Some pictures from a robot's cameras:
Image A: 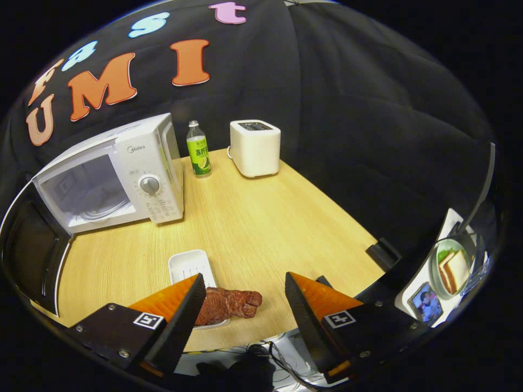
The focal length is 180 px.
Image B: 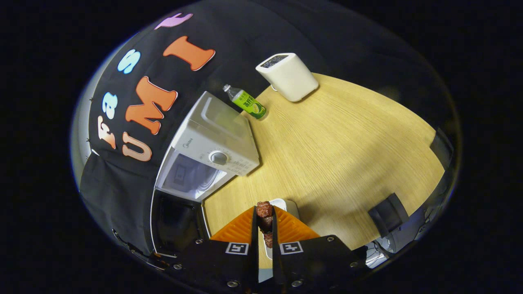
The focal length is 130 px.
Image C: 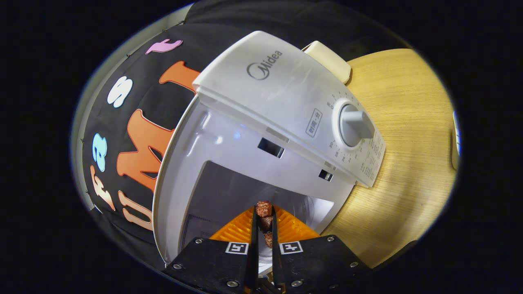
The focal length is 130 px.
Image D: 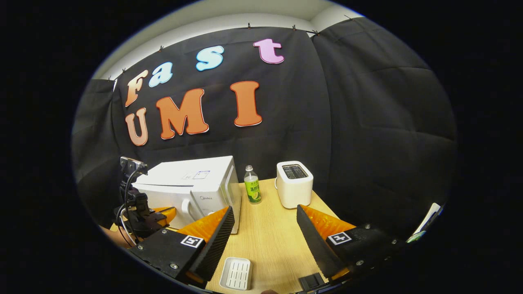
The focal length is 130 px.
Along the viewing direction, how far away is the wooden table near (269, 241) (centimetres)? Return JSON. {"estimate_cm": 32.4}
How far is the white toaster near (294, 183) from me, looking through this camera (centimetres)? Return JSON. {"estimate_cm": 44.1}
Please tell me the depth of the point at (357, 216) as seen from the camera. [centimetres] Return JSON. {"estimate_cm": 60.3}
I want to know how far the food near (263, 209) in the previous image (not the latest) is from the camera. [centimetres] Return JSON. {"estimate_cm": 12.3}
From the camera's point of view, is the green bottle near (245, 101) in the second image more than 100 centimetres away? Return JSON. {"estimate": false}
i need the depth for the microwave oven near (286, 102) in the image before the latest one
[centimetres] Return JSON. {"estimate_cm": 7.7}
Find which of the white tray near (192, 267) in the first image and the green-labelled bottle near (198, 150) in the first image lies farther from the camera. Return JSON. {"estimate": "green-labelled bottle"}
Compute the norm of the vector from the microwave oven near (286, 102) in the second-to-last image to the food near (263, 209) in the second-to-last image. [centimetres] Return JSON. {"estimate_cm": 11.4}
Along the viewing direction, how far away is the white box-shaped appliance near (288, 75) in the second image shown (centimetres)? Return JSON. {"estimate_cm": 32.8}
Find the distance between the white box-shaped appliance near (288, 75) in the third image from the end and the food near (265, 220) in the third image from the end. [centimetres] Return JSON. {"estimate_cm": 40.2}
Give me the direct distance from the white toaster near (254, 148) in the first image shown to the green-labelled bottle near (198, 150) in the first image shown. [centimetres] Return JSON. {"estimate_cm": 18.2}
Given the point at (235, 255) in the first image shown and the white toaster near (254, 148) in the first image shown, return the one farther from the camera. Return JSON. {"estimate": "white toaster near (254, 148) in the first image shown"}
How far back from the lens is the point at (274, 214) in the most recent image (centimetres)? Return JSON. {"estimate_cm": 47.3}
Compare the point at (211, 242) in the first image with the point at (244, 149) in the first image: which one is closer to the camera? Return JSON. {"estimate": "point at (211, 242) in the first image"}
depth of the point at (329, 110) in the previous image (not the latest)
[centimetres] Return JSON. {"estimate_cm": 9.0}
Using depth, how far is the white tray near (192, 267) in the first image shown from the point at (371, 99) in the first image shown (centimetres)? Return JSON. {"estimate_cm": 88.4}
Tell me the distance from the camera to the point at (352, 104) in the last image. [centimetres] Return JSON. {"estimate_cm": 61.8}
